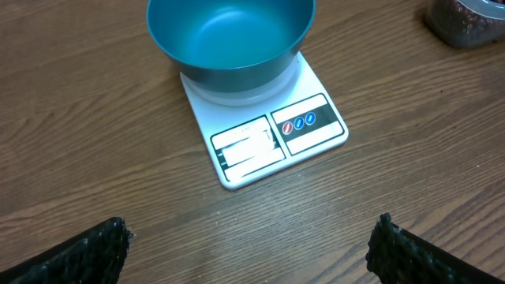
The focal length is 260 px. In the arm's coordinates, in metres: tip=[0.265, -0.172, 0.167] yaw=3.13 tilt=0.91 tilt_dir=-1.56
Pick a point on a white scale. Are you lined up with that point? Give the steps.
White scale: pixel (272, 125)
Going straight down, the gripper lands at: (257, 255)
Error right in the image ≈ 0.017 m
Error up in the image ≈ 0.133 m
Image right, in the arm's axes = (cos(yaw), sin(yaw)) = (cos(3.13), sin(3.13)) = (-1.000, 0.012)
Image up, in the arm's axes = (-sin(yaw), cos(yaw)) = (-0.012, -1.000)
Move = error right × image right + error up × image up = 0.017 × (-1.000, 0.012) + 0.133 × (-0.012, -1.000) = (-0.019, -0.133) m
Goal = tip + move = (0.265, -0.172) + (-0.019, -0.133) = (0.246, -0.305) m
Length of the move = √((-0.019)² + (-0.133)²) = 0.134 m
Lined up (within 0.02 m)? 0.134 ≥ 0.02, so no
